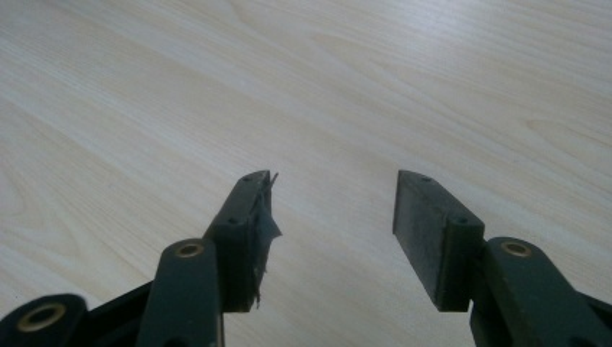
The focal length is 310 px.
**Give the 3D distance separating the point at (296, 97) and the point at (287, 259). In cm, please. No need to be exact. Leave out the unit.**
10

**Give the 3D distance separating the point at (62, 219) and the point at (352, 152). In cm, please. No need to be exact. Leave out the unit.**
17

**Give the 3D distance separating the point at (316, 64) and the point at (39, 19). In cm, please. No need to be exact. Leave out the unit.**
21

